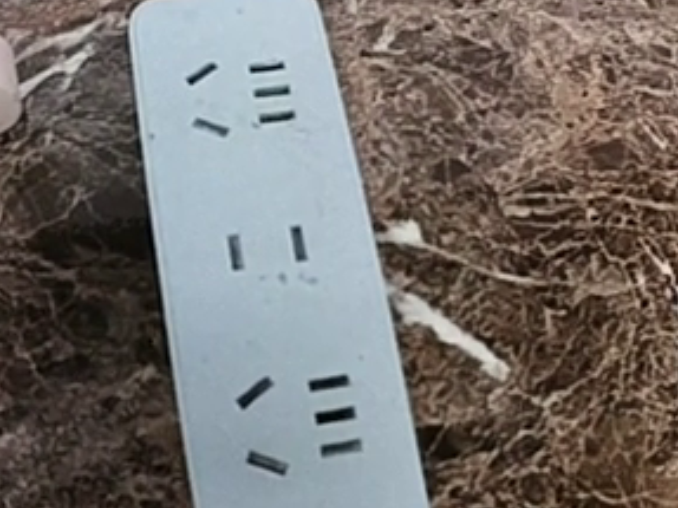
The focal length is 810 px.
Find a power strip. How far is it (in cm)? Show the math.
Pixel: (289, 381)
Edges: (182, 441), (407, 400)
Size in pixels = √((407 - 182)² + (441 - 400)²) = 229 px
Actual size ≈ 4.4 cm
Distance from the camera = focal length · actual size / size in pixels = 810 · 4.4 / 229 = 15.6 cm
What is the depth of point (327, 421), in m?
0.15
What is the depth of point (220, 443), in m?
0.15
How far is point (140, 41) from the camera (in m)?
0.17
